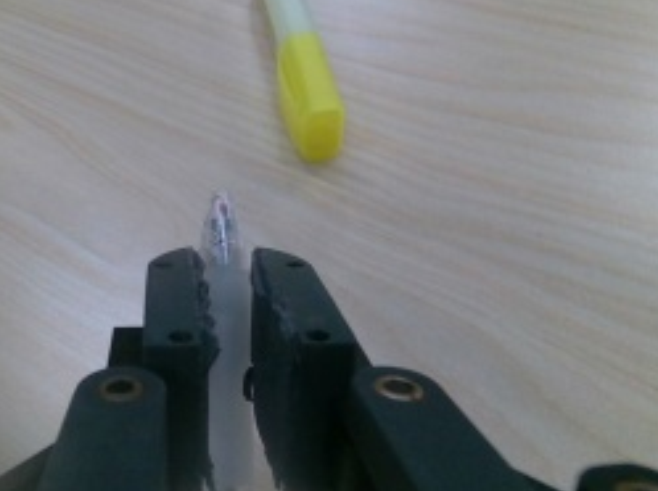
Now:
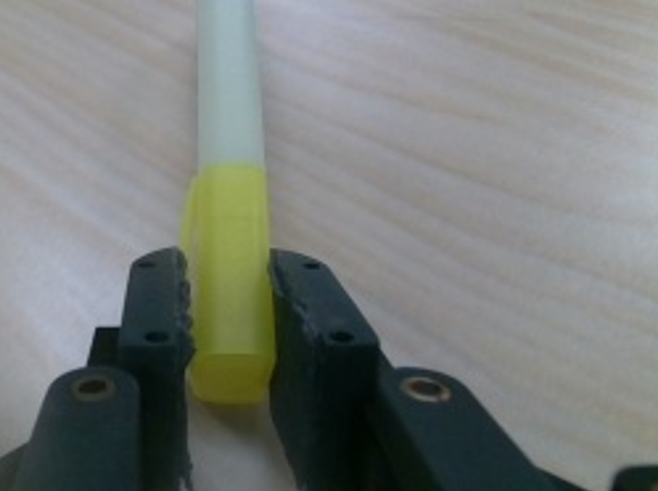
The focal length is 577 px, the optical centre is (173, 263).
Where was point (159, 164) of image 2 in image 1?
[211, 88]
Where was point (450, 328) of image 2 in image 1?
[400, 154]
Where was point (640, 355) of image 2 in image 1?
[514, 155]
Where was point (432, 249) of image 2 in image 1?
[388, 115]
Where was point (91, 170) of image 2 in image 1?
[167, 96]
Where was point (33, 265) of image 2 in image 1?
[138, 150]
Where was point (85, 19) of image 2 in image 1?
[149, 8]
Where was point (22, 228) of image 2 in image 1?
[128, 132]
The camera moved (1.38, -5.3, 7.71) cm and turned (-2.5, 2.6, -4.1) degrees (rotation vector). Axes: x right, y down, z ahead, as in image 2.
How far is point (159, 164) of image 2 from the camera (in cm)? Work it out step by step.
Same point in image 1: (211, 88)
Lens distortion: small
Corrected for the turn = (211, 88) rotated by (2.5, -2.6, 4.1) degrees = (199, 63)
Disparity in y = 63 - 164 = -101 px
Pixels from centre = 63 - 263 = -200 px
Depth = (focal length * move down - pixels from centre * move ahead) / disparity = (577 * (-5.3) - (-200) * 7.71) / (-101) = (-3058.1 - (-1542)) / (-101) = -1516.1 / (-101) = 15.0 cm
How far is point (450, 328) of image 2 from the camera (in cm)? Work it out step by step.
Same point in image 1: (400, 154)
Lens distortion: small
Corrected for the turn = (400, 154) rotated by (2.5, -2.6, 4.1) degrees = (380, 145)
Disparity in y = 145 - 328 = -183 px
Pixels from centre = 145 - 263 = -118 px
Depth = (focal length * move down - pixels from centre * move ahead) / disparity = (577 * (-5.3) - (-118) * 7.71) / (-183) = (-3058.1 - (-909.78)) / (-183) = -2148.32 / (-183) = 11.7 cm
